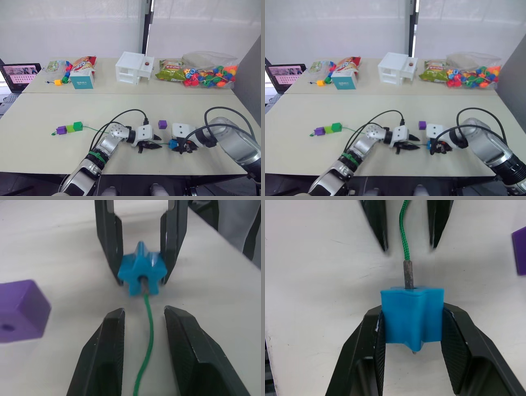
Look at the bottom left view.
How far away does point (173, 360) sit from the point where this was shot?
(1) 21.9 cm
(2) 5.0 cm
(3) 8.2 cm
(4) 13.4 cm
(3)
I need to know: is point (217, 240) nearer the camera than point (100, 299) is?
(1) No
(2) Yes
(1)
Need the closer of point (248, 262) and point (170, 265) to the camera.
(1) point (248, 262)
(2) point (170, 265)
(2)
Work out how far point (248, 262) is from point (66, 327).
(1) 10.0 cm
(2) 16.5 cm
(2)
